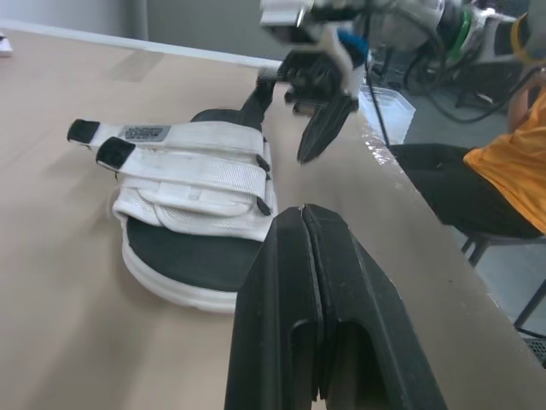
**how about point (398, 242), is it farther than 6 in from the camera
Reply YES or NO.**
YES

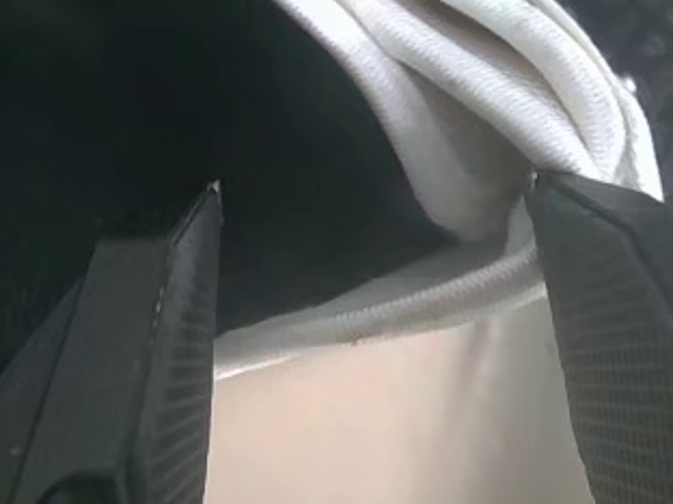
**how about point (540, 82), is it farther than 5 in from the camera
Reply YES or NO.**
NO

